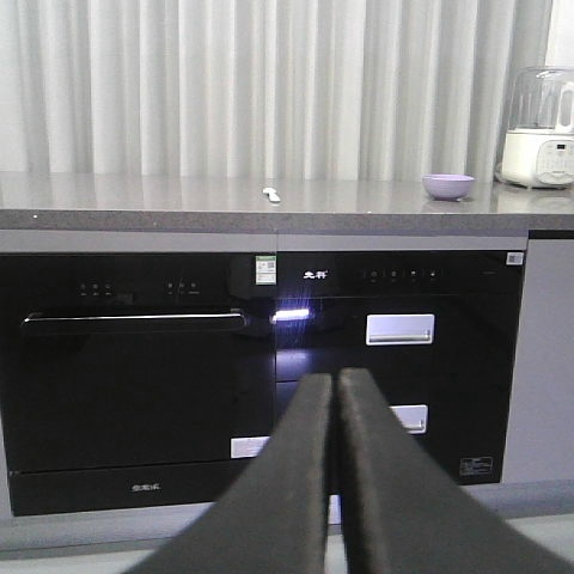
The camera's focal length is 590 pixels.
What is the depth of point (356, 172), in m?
1.89
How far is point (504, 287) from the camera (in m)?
1.39
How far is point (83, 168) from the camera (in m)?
1.81
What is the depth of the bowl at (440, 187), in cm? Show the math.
Real span: about 11.1 cm
Endpoints: (425, 187), (470, 187)
Apparent span = 470 - 425 = 45 px
Distance = focal length * real span / apparent span = 590 * 11.1 / 45 = 145.5 cm
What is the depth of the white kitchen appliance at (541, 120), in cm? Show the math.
Real span: about 36.1 cm
Endpoints: (539, 186), (544, 68)
Apparent span = sqrt((544 - 539)^2 + (186 - 68)^2) = 118 px
Distance = focal length * real span / apparent span = 590 * 36.1 / 118 = 180.5 cm
